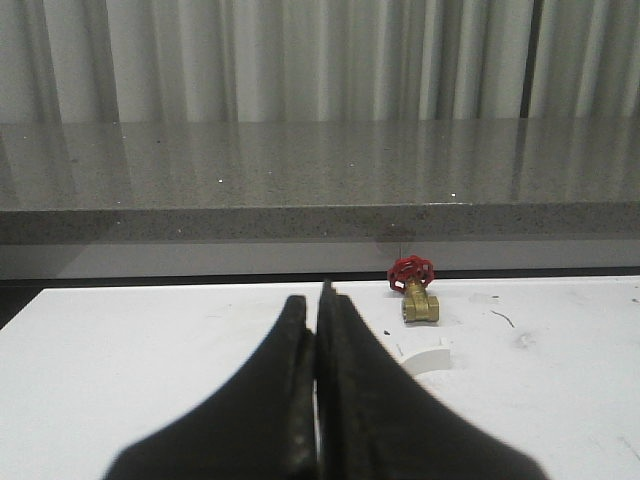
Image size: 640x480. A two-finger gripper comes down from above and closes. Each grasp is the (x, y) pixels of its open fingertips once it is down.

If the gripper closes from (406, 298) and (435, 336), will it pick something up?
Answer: No

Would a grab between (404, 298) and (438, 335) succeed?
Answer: No

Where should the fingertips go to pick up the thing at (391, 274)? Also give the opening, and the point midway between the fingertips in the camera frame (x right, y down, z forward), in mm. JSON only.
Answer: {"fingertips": [[383, 310], [458, 321]], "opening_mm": 74, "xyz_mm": [100, 99, 495]}

